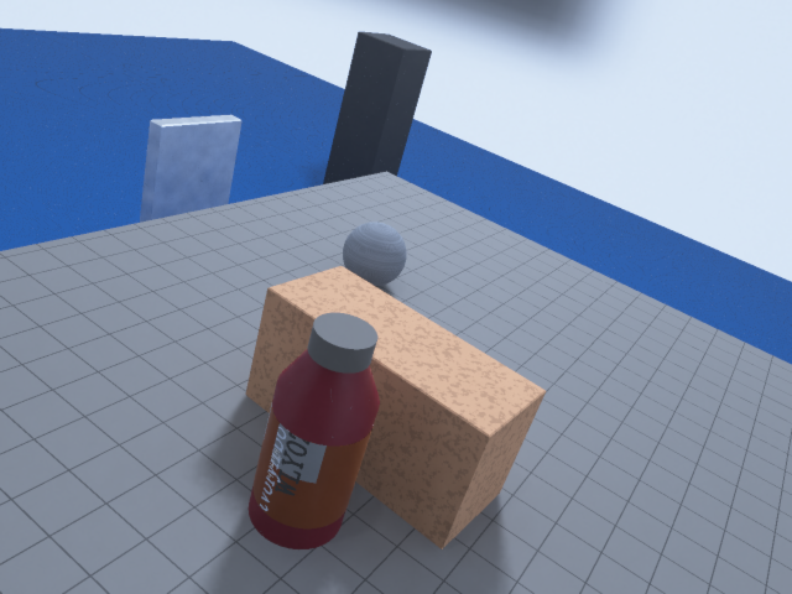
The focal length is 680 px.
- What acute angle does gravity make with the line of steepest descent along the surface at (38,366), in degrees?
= 90
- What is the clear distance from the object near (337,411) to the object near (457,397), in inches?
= 0.7
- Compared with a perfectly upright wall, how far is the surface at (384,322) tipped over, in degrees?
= 90
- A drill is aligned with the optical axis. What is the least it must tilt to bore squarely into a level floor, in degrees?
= 63
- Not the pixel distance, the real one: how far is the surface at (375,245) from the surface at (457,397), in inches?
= 9.9
